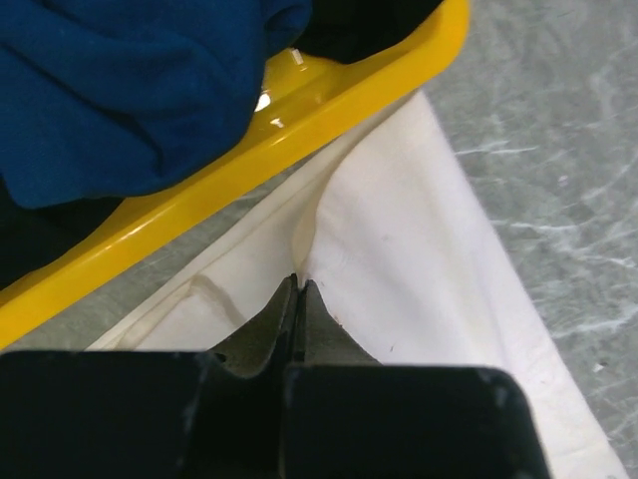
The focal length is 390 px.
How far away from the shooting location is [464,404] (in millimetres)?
31

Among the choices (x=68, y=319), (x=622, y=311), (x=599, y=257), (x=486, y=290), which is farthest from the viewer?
(x=622, y=311)

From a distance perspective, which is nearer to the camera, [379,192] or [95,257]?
[95,257]

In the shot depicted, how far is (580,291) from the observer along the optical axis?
28.3 cm

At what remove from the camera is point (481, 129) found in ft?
0.712

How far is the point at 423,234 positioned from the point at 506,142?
73 millimetres

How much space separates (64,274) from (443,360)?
0.697 ft

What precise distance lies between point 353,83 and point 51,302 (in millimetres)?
126

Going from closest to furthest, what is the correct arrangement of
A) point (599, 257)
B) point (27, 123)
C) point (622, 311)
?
point (27, 123), point (599, 257), point (622, 311)

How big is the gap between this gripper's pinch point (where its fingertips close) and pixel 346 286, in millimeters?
71

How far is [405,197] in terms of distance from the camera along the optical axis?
0.212 meters

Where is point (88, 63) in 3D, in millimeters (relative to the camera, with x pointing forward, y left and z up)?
(109, 65, 51)

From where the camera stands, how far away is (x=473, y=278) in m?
0.239

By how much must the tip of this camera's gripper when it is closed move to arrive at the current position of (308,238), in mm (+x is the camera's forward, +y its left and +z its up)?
(59, -1, 20)

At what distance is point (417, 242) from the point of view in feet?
0.723

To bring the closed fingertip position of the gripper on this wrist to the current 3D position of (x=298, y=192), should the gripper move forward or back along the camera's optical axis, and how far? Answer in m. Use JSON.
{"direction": "forward", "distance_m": 0.052}

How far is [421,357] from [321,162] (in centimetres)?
13.6

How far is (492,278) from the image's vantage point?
24.8 centimetres

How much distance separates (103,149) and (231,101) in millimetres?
45

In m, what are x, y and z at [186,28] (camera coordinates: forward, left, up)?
(0.116, 0.039, 0.064)

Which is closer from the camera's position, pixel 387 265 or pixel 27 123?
pixel 27 123

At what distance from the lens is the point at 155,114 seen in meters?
0.129

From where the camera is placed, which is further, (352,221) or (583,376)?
(583,376)

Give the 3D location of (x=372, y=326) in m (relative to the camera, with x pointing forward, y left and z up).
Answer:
(0.228, -0.032, -0.049)

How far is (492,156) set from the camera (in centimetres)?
22.5

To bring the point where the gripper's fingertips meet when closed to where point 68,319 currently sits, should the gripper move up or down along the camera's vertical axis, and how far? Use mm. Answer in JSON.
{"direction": "down", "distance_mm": 21}

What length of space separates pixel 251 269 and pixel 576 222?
217mm
